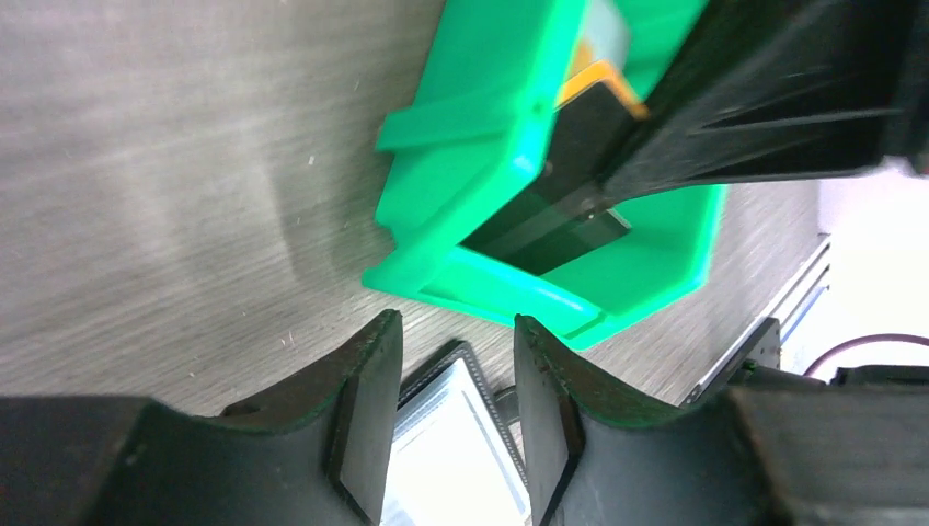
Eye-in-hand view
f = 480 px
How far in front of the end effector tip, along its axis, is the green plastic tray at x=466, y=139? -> About 33 millimetres along the axis.
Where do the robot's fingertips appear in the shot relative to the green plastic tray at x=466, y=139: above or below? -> The robot's fingertips appear below the green plastic tray at x=466, y=139 in the shot.
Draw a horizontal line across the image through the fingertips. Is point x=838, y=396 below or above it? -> Point x=838, y=396 appears below the fingertips in the image.
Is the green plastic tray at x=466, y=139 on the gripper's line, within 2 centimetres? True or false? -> false
